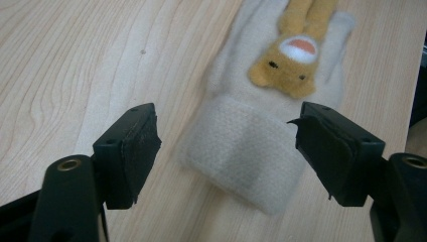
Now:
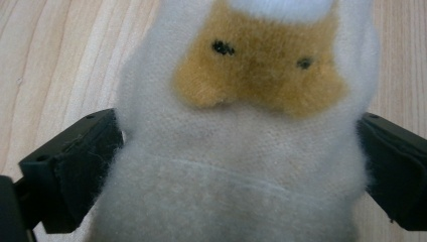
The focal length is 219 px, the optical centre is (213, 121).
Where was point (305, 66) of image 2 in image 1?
[302, 78]
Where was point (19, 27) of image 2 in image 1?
[144, 20]
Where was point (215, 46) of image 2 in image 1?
[270, 63]
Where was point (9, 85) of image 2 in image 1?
[136, 53]
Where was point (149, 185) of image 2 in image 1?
[232, 111]
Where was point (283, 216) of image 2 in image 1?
[282, 134]
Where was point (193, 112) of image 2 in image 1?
[255, 87]
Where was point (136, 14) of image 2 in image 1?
[213, 28]
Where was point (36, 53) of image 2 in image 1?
[153, 38]
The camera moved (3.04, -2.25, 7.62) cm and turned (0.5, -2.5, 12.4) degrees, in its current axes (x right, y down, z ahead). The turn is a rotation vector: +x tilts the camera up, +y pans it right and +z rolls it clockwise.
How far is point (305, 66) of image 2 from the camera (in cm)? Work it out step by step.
In image 1: (302, 78)
Lens distortion: small
Without the rotation = (302, 78) rotated by (-0.5, 2.5, -12.4) degrees = (302, 60)
Shift in y = 60 - 66 = -6 px, too small to triangulate
Estimated depth: about 4.8 cm
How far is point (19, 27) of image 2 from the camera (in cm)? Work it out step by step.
In image 1: (144, 20)
Lens distortion: small
Without the rotation = (144, 20) rotated by (-0.5, 2.5, -12.4) degrees = (135, 40)
Shift in x = 135 - 19 = 116 px
Pixels from centre = 135 - 213 = -78 px
Depth = (focal length * move right - pixels from centre * move ahead) / shift = (219 * 3.04 - (-78) * 7.62) / 116 = (665.76 - (-594.36)) / 116 = 1260.12 / 116 = 10.9 cm
